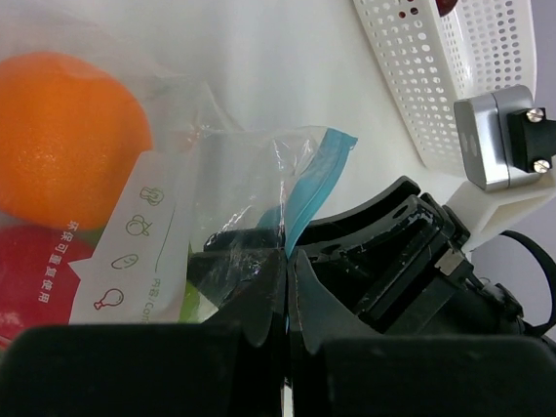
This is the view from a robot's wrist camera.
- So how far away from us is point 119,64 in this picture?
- Around 8.6 in.
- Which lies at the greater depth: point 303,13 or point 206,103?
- Point 303,13.
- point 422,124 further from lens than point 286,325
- Yes.
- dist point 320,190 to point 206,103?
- Around 5.6 in.
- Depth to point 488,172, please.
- Around 6.1 in.
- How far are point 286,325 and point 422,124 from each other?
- Around 15.3 in.
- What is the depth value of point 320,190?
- Around 5.8 in.
